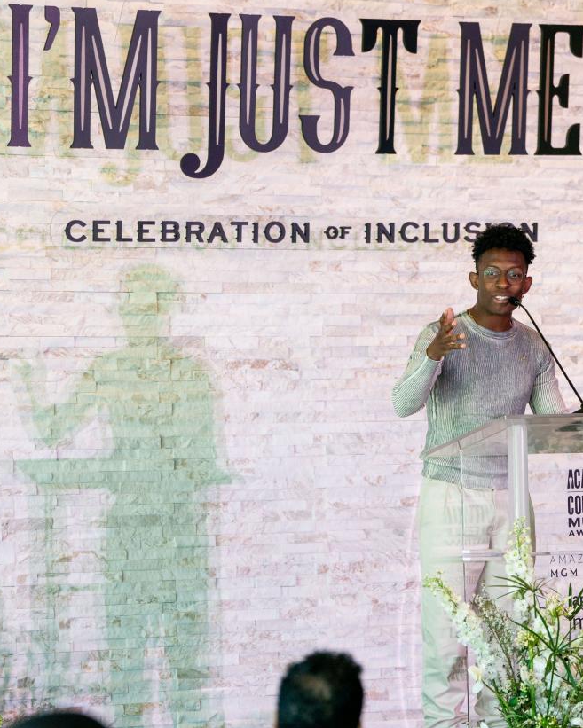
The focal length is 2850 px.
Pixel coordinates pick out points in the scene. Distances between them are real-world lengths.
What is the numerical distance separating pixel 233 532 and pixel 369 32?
2.36 meters

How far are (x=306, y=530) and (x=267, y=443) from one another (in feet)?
1.40

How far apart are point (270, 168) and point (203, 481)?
1.44 m

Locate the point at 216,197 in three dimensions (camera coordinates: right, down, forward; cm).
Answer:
(-33, -74, 1267)

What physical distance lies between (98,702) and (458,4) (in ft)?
11.8

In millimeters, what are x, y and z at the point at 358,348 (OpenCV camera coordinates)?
(304, -72, 12874)

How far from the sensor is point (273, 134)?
1281cm

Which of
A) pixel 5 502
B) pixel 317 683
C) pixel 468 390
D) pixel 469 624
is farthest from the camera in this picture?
pixel 5 502

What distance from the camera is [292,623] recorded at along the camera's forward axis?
499 inches

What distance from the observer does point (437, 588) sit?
345 inches

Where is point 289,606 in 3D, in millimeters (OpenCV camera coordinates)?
(-8, 1080, 12666)

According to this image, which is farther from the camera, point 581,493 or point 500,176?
point 500,176

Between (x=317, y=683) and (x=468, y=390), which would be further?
(x=468, y=390)

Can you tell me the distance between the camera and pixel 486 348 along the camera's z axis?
34.1ft

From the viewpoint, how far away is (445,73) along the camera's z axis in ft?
43.1

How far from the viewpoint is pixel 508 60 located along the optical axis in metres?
13.3

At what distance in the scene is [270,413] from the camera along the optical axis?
1270 cm

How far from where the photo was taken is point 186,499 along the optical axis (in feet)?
41.1

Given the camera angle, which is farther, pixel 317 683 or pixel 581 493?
pixel 581 493

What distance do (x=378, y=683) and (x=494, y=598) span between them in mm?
3777

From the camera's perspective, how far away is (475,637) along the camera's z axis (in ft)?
28.6

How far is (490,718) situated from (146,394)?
365cm

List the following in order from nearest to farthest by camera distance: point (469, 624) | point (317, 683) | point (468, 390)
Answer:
point (317, 683) < point (469, 624) < point (468, 390)
